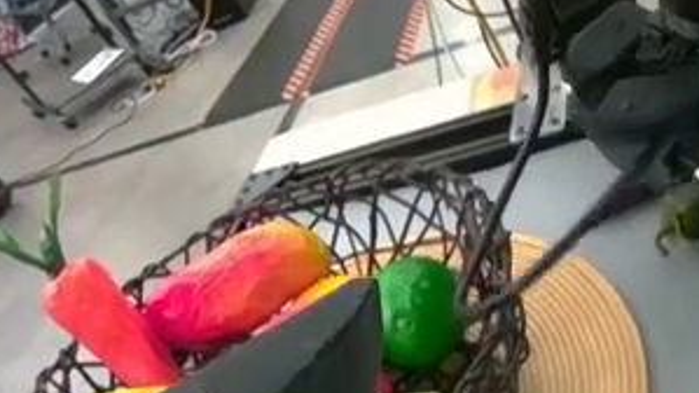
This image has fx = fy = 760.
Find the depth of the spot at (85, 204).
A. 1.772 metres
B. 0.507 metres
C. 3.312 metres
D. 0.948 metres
C
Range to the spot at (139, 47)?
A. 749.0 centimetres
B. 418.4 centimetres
B
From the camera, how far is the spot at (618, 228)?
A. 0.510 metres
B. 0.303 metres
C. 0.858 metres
A
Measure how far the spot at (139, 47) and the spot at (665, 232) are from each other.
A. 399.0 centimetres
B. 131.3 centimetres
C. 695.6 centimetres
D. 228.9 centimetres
A
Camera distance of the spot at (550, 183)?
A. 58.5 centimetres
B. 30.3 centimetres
A
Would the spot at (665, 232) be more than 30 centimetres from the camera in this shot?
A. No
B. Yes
B
